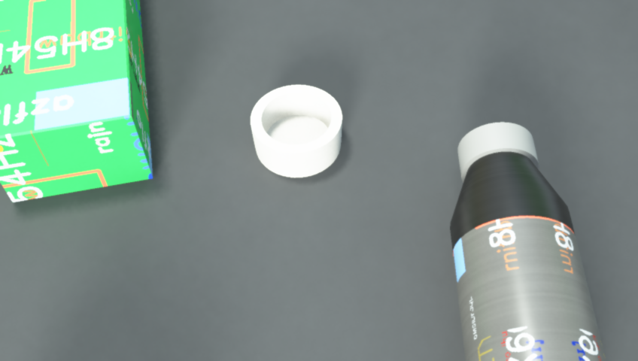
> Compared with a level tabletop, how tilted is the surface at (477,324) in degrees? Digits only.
61
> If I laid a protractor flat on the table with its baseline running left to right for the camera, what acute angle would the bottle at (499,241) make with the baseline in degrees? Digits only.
90
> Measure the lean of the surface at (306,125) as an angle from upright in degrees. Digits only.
90
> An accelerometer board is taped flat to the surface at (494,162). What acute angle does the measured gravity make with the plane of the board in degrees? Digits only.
62
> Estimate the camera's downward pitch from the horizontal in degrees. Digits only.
53
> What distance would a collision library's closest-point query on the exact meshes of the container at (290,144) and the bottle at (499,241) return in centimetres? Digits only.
5.0
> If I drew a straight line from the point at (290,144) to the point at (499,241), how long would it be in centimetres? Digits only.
11.4
